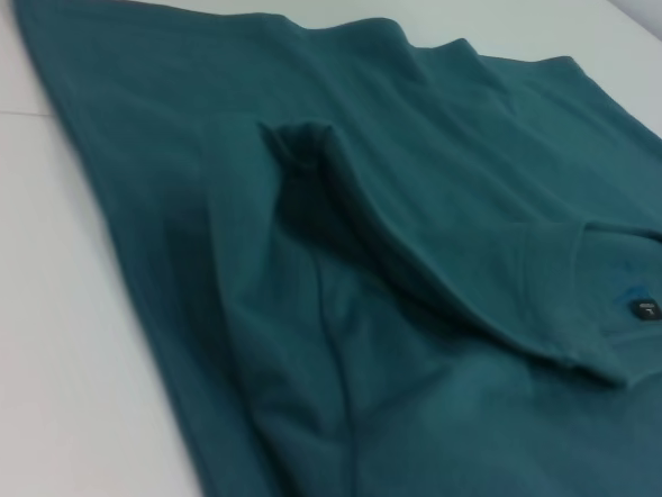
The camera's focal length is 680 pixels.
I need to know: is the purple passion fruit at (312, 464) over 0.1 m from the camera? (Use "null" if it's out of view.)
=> null
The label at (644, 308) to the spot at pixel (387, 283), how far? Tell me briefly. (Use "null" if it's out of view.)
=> Close to 0.169 m.
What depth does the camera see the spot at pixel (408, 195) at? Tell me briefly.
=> Maybe 0.386 m.
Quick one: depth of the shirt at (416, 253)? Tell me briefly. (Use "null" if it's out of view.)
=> It's about 0.263 m away.
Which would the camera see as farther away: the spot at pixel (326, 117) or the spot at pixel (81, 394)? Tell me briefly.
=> The spot at pixel (326, 117) is more distant.
